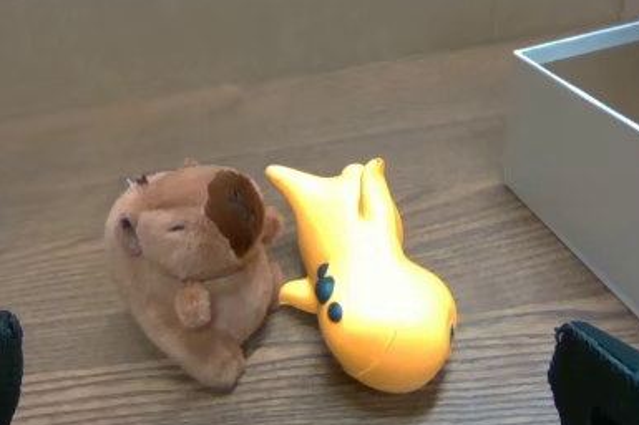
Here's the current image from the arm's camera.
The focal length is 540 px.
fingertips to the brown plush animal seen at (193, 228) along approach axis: 134 millimetres
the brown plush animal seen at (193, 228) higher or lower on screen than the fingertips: Higher
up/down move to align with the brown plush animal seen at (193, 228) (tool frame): 68 millimetres down
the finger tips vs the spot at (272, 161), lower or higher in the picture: Lower
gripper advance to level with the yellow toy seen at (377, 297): 115 millimetres
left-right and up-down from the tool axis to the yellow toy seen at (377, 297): 38 millimetres to the right, 91 millimetres down
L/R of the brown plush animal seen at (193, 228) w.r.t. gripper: Left
